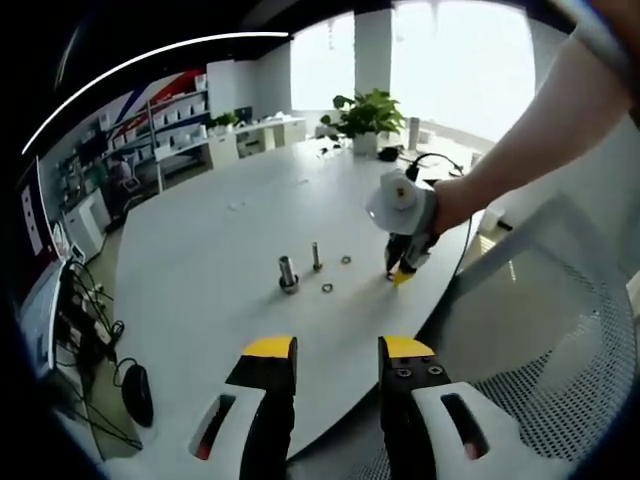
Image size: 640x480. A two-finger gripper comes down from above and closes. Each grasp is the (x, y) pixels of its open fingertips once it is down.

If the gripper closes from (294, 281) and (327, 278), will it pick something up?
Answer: No

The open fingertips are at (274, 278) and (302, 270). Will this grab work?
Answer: Yes

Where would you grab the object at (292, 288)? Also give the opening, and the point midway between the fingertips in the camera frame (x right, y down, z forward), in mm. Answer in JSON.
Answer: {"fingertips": [[272, 282], [300, 263]], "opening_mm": 60, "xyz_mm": [-79, 45, 341]}

